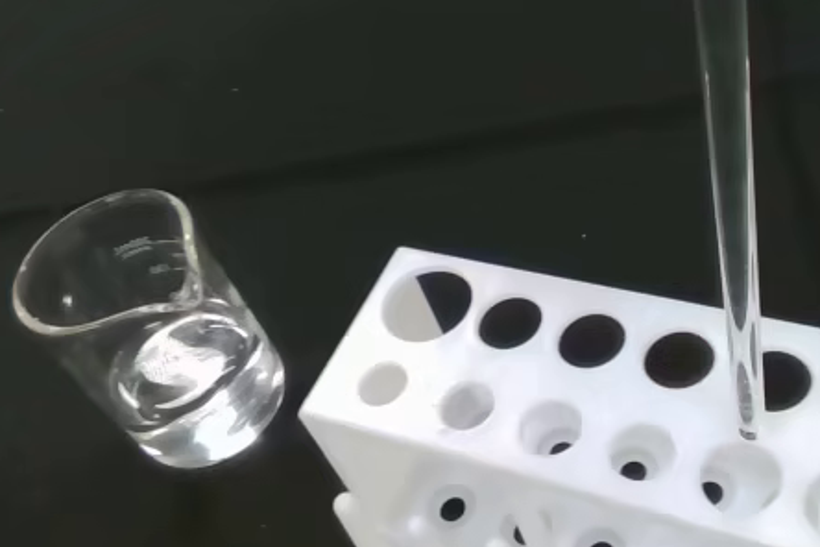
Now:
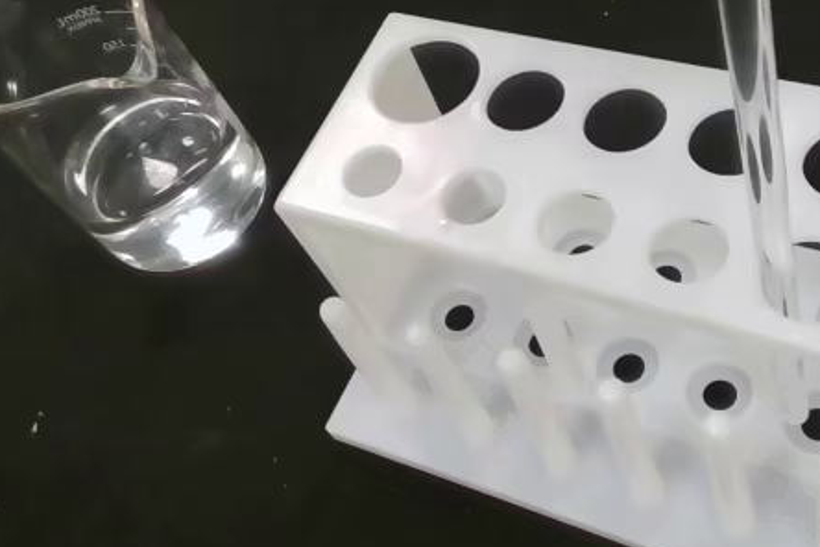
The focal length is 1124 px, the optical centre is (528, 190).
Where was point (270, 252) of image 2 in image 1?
[285, 451]
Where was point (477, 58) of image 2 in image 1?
[471, 286]
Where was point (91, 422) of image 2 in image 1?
out of view
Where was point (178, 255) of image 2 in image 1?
[204, 452]
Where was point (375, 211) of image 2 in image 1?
[385, 418]
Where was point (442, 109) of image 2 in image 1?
[442, 330]
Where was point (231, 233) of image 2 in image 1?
[251, 432]
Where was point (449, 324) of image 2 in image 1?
[444, 515]
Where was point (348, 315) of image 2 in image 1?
[356, 508]
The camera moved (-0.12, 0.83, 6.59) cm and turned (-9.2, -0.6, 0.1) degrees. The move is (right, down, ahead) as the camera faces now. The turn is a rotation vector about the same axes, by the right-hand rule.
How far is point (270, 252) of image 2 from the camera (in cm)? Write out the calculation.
Same point in image 1: (285, 451)
Lens distortion: small
Without the rotation = (285, 451) rotated by (9.2, 0.6, -0.1) degrees = (303, 266)
Shift in x = 303 - 270 = 33 px
Pixels from centre = 303 - 528 = -225 px
Depth = (focal length · move right - pixels from centre · move ahead) / shift = (1124 · (-0.12) - (-225) · 6.59) / 33 = (-134.88 - (-1482.75)) / 33 = 1347.87 / 33 = 40.8 cm
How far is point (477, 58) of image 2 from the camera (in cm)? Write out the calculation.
Same point in image 1: (471, 286)
Lens distortion: small
Without the rotation = (471, 286) rotated by (9.2, 0.6, -0.1) degrees = (483, 105)
Shift in y = 105 - 58 = 47 px
Pixels from centre = 105 - 190 = -85 px
Depth = (focal length · move down - pixels from centre · move ahead) / shift = (1124 · 0.83 - (-85) · 6.59) / 47 = (932.92 - (-560.15)) / 47 = 1493.07 / 47 = 31.8 cm
